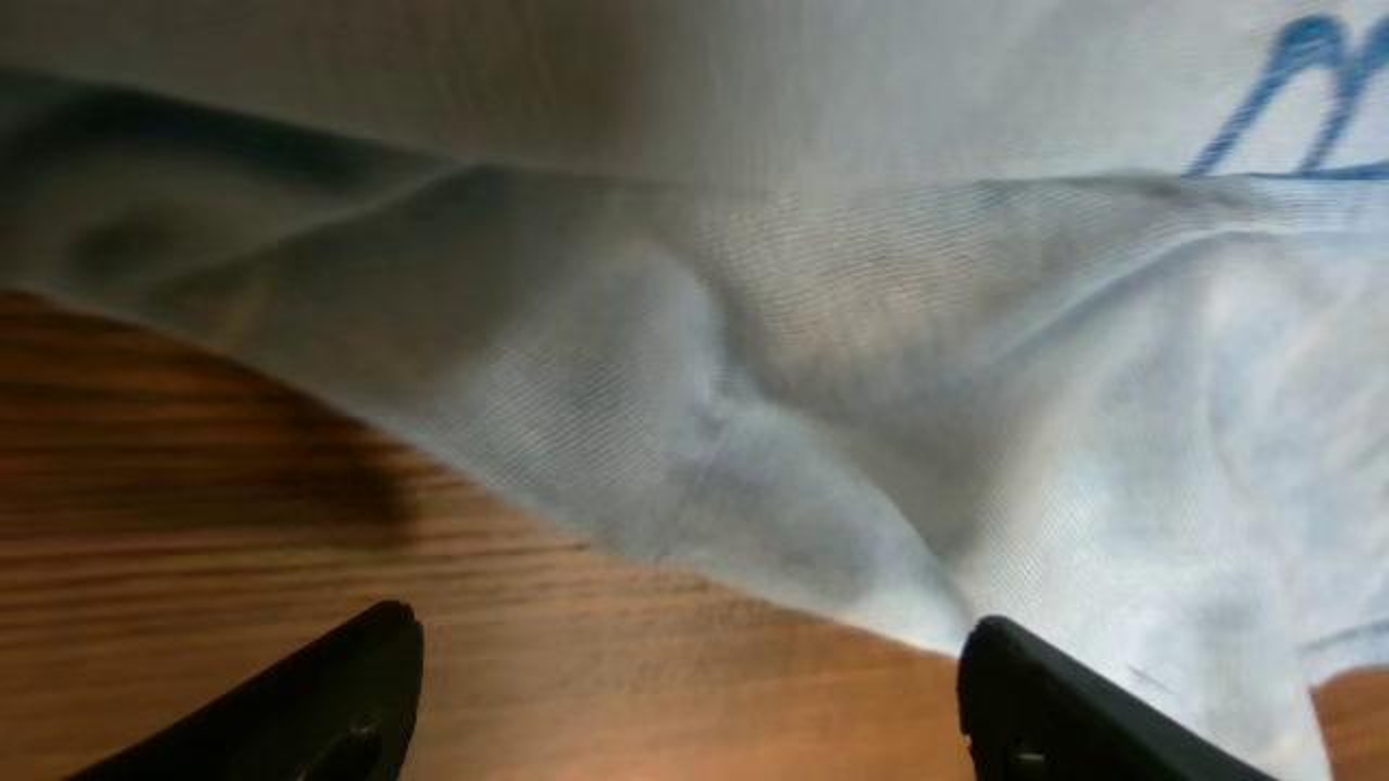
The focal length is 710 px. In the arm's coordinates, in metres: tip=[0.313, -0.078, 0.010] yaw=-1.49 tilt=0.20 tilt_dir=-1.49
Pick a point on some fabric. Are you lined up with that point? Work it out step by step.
Fabric: pixel (804, 274)
Spot straight below the gripper: (664, 541)
Error right in the picture ≈ 0.021 m
Error up in the picture ≈ 0.043 m
Picture right, in the arm's axes = (cos(yaw), sin(yaw)) = (cos(-1.49), sin(-1.49)) = (0.081, -0.997)
Picture up, in the arm's axes = (-sin(yaw), cos(yaw)) = (0.997, 0.081)
Move = error right × picture right + error up × picture up = 0.021 × (0.081, -0.997) + 0.043 × (0.997, 0.081) = (0.045, -0.017) m
New position = tip + move = (0.313, -0.078) + (0.045, -0.017) = (0.358, -0.095) m
Length of the move = √(0.045² + (-0.017)²) = 0.048 m
Lined up (within 0.02 m)? 0.048 ≥ 0.02, so no
